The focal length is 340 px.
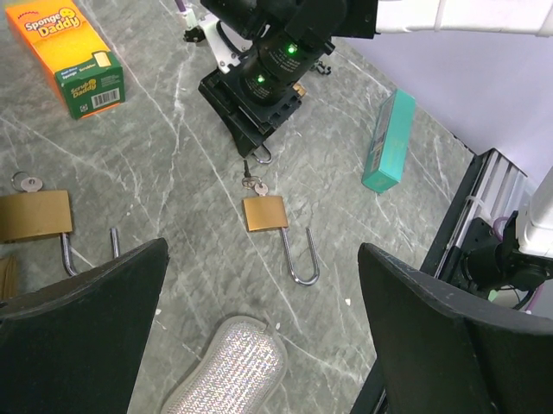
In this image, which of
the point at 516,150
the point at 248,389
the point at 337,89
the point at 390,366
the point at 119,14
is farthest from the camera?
the point at 516,150

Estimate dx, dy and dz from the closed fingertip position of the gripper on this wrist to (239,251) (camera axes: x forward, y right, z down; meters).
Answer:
(0.284, -0.040, 0.036)

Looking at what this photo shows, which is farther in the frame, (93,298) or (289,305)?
(289,305)

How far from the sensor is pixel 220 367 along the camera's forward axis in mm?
363

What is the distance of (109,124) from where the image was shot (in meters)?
0.437

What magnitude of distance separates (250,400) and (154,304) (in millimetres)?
282

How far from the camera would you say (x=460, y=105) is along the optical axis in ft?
2.201

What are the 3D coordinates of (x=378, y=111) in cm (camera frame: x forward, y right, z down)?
(61.8, 19.0, -17.9)

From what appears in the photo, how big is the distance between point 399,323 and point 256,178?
0.392 m

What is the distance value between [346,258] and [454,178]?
298 millimetres

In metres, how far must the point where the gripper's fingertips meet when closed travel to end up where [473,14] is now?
0.235

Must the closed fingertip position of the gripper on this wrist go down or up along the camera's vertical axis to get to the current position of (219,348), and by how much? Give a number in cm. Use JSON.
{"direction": "down", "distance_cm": 13.5}

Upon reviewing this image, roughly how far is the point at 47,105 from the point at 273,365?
0.419m

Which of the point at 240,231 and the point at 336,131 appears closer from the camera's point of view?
the point at 240,231

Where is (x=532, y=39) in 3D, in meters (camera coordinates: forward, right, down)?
(0.533, 0.409, -0.271)

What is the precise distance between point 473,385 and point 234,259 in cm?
37.6

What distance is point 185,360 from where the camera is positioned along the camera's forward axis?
0.368m

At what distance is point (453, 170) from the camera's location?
0.630 metres

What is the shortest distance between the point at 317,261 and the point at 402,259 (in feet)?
0.477

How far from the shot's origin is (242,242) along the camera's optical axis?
1.441ft

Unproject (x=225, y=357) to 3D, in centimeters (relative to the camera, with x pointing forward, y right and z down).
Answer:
(36.8, -5.5, 16.2)

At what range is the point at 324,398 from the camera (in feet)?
1.321

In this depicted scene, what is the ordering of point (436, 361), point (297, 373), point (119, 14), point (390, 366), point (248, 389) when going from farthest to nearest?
1. point (119, 14)
2. point (297, 373)
3. point (248, 389)
4. point (390, 366)
5. point (436, 361)

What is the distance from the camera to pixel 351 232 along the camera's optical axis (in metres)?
0.501

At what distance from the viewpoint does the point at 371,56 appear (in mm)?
703

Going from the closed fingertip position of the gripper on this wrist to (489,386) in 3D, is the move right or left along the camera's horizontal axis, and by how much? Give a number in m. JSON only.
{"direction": "right", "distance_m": 0.045}
